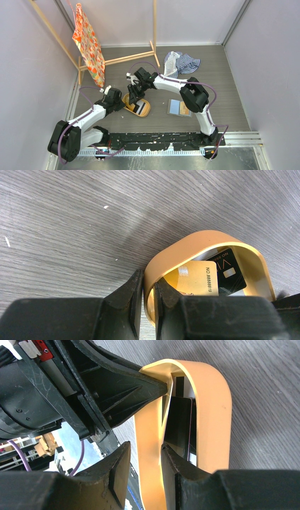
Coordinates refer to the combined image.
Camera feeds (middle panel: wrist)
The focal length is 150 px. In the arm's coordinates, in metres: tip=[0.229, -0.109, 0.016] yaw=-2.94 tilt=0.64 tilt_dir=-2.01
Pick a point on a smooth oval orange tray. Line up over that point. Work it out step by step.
Smooth oval orange tray: pixel (198, 239)
Where the gripper would land: (145, 272)
Gap right in the picture ~ 0.029 m
Gap up in the picture ~ 0.041 m
Picture right, in the arm's axes = (cos(yaw), sin(yaw)) = (cos(-2.94), sin(-2.94)) = (-0.980, -0.200)
Picture up, in the arm's axes = (-sin(yaw), cos(yaw)) = (0.200, -0.980)
Move = gap right * picture right + gap up * picture up = 0.029 * (-0.980, -0.200) + 0.041 * (0.200, -0.980) = (-0.020, -0.046) m
Target = tip + move = (0.229, -0.109) + (-0.020, -0.046) = (0.209, -0.155) m
Length of the move = sqrt((-0.020)**2 + (-0.046)**2) = 0.050 m
Lined up before the move (within 0.02 m)? 0.050 >= 0.02, so no
